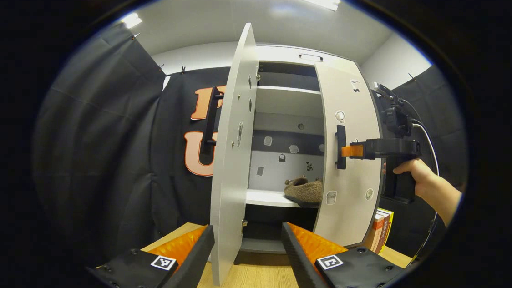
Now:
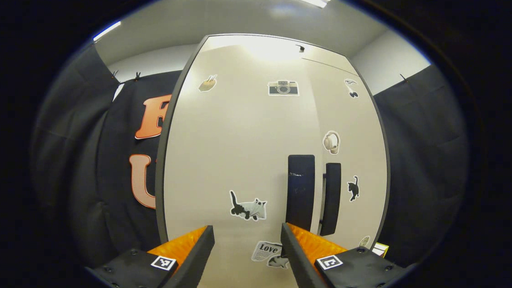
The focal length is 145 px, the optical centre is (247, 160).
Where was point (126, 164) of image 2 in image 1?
[181, 140]
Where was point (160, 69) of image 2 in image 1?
[203, 64]
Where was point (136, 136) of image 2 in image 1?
[191, 117]
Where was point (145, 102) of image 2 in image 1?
[196, 91]
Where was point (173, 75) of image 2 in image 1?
[218, 70]
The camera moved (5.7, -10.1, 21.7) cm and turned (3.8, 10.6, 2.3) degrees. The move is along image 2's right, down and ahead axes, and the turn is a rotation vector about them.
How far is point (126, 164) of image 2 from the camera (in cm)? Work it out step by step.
Match in image 1: (181, 140)
Lens distortion: too large to triangulate
Depth by eye ≈ 61.4 cm
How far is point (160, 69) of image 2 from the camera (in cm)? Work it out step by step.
Match in image 1: (203, 64)
Lens distortion: too large to triangulate
Depth by eye ≈ 76.5 cm
